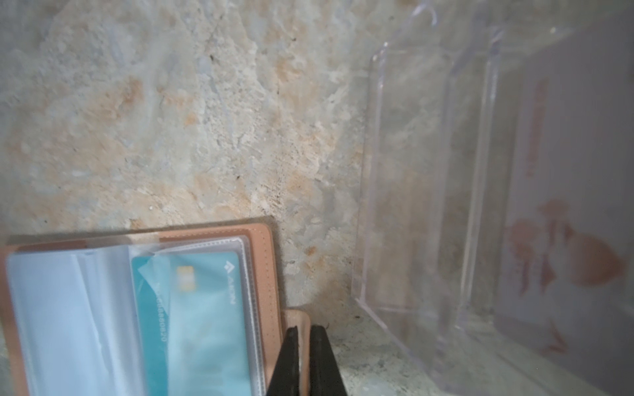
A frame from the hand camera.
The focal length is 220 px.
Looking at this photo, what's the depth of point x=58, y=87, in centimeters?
12.1 centimeters
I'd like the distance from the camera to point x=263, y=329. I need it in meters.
0.111 meters
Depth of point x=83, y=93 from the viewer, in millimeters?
119 millimeters
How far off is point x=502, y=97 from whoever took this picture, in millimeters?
90 millimeters
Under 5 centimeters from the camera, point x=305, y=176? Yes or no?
no
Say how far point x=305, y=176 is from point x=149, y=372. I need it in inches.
4.9 inches
